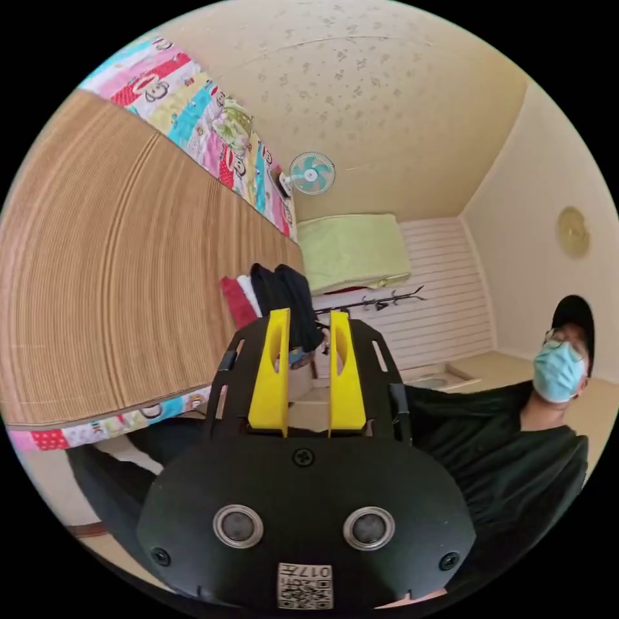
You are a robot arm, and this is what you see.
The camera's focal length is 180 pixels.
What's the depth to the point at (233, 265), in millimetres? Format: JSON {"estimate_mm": 646}
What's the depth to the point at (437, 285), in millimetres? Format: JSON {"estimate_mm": 2142}
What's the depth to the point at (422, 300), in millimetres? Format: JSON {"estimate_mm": 2205}
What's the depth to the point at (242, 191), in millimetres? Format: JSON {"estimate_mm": 742}
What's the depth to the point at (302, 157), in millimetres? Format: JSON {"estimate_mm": 1038}
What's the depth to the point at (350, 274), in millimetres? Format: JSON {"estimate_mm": 2108}
